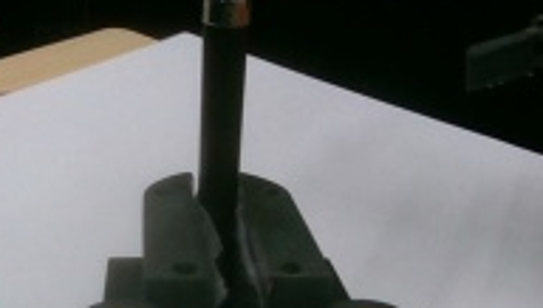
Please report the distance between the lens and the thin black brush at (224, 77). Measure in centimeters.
9.0 cm

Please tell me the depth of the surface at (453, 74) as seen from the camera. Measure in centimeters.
108.0 cm

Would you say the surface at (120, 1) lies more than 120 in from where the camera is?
no

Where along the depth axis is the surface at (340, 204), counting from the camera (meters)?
0.447 m

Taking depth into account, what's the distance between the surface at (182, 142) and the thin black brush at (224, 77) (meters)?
0.394 m

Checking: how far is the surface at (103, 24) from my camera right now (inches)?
59.4 in

